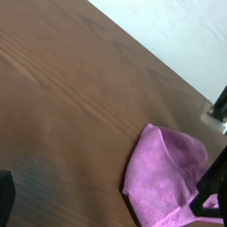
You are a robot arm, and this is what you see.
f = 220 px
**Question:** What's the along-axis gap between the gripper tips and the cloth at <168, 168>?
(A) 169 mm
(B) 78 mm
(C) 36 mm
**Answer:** (A)

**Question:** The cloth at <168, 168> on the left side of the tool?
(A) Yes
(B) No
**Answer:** (B)

